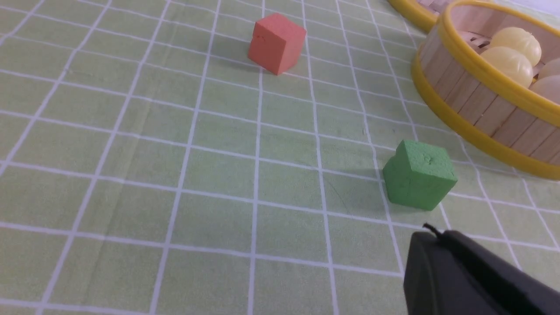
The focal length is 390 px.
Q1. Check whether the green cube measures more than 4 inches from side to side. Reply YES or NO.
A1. NO

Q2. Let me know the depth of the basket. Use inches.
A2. 14 inches

